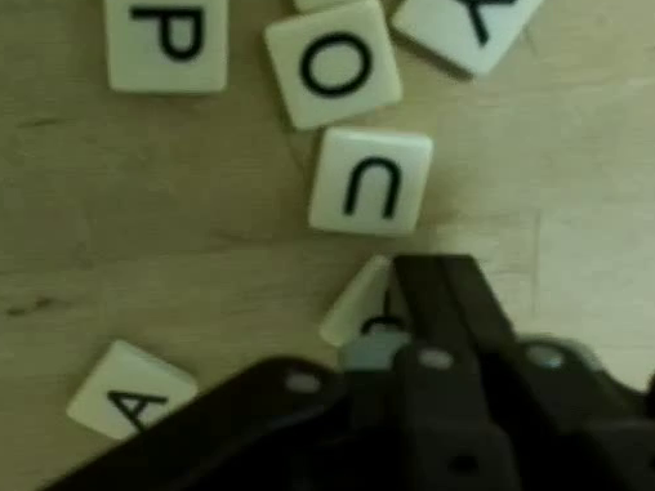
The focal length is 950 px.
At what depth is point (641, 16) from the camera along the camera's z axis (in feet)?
0.51

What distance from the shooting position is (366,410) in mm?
126

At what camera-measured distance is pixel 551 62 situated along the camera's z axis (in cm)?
15.9

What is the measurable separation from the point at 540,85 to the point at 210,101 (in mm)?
55

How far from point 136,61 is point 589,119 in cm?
7.7

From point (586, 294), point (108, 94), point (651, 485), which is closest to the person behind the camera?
point (651, 485)

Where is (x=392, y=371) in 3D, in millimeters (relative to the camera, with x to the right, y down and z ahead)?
(8, 17, 126)

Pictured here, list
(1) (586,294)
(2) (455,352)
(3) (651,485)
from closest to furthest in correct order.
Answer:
(3) (651,485), (2) (455,352), (1) (586,294)

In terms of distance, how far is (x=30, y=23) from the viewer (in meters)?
0.14

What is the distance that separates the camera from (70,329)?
17.2cm

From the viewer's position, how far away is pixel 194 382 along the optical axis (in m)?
0.18

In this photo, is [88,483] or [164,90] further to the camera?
[164,90]

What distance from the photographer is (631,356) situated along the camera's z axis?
7.52 inches

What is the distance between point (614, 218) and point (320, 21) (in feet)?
0.22

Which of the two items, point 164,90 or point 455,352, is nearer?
point 455,352

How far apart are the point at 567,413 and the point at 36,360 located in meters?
0.10

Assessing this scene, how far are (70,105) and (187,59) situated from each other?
0.85 inches

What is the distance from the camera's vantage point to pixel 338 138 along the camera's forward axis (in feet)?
0.51

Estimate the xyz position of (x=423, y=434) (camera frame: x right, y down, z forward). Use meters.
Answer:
(0.010, 0.020, 0.104)

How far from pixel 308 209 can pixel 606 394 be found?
0.06 meters

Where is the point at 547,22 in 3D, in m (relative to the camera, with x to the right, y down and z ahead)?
(0.035, -0.036, 0.155)

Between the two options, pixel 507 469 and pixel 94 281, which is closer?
pixel 507 469

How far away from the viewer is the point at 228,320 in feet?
0.58
